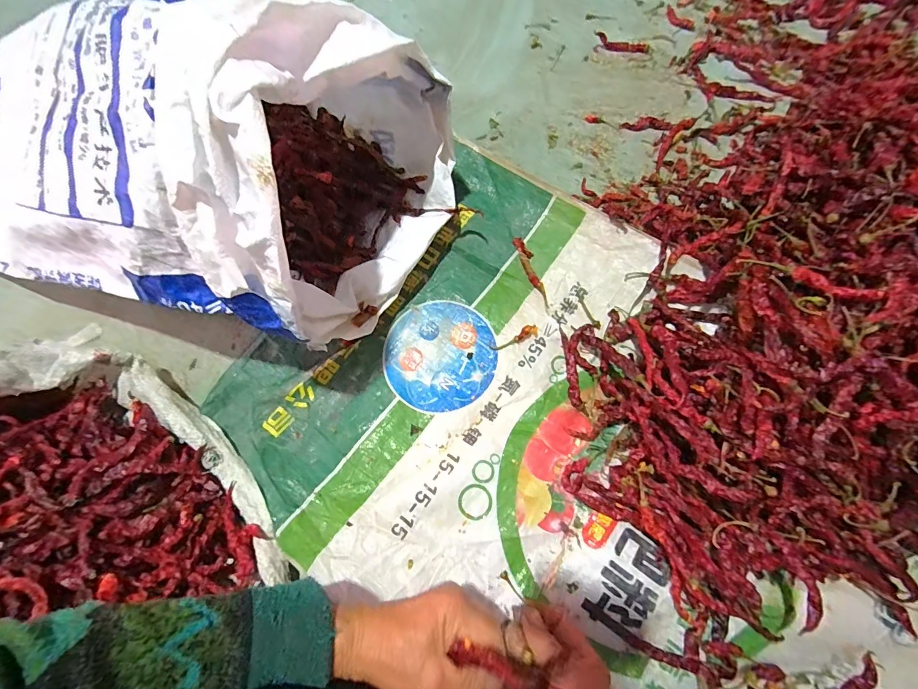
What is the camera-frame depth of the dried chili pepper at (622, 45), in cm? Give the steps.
Edge pixels: (595, 33), (650, 48)
Actual size parallel to the image plane ≈ 9.6 cm
Size in the image = √((650 − 595)² + (48 − 33)²) = 57 px
Focal length ≈ 400 px
Depth = focal length × actual size ÷ size in the image = 400 × 9.6 ÷ 57 = 67.4 cm
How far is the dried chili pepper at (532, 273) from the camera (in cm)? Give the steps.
Edge pixels: (517, 237), (547, 309)
Actual size parallel to the image plane ≈ 10.4 cm
Size in the image = √((547 − 517)² + (309 − 237)²) = 78 px
Depth = focal length × actual size ÷ size in the image = 400 × 10.4 ÷ 78 = 53.3 cm
